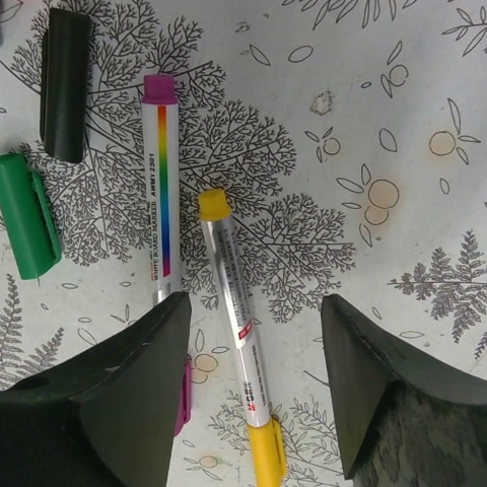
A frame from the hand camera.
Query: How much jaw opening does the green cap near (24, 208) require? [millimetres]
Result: about 14 mm
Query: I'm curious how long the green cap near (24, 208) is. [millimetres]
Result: about 40 mm
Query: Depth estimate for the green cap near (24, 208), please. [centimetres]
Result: about 14.1 cm
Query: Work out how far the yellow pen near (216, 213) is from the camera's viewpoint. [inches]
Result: about 5.6 in
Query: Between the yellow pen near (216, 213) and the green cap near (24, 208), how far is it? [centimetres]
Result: about 6.2 cm
